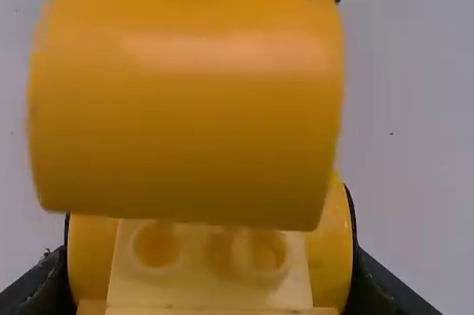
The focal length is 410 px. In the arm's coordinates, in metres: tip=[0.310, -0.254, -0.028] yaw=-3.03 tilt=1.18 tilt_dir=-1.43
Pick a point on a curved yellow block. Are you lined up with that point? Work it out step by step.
Curved yellow block: pixel (185, 119)
Where the gripper would land if it went straight down: (201, 270)
Offset right in the image ~ 0.003 m
Offset up in the image ~ -0.005 m (as if seen from straight overhead; perspective puts the point's pixel above the landing spot)
Image right, in the arm's axes = (cos(yaw), sin(yaw)) = (cos(-3.03), sin(-3.03)) = (-0.994, -0.111)
Image up, in the arm's axes = (-sin(yaw), cos(yaw)) = (0.111, -0.994)
Move = offset right * image right + offset up * image up = 0.003 * (-0.994, -0.111) + (-0.005) * (0.111, -0.994) = (-0.004, 0.005) m
Goal = tip + move = (0.310, -0.254) + (-0.004, 0.005) = (0.306, -0.249) m
Length of the move = sqrt((-0.004)**2 + 0.005**2) = 0.006 m
Lined up (within 0.02 m)? 0.006 < 0.02, so yes
